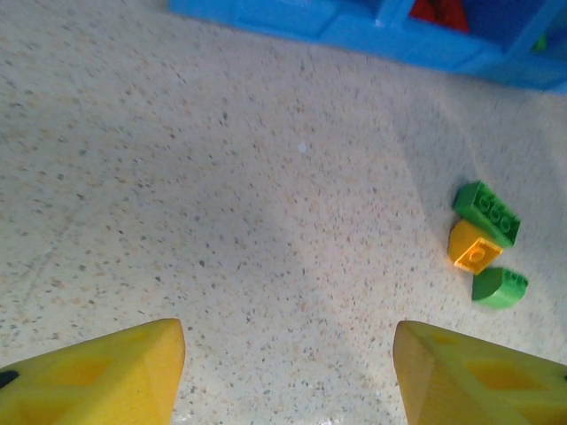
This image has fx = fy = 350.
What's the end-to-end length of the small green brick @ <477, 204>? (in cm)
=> 6.8 centimeters
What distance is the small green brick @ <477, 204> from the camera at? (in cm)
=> 31.4 centimeters
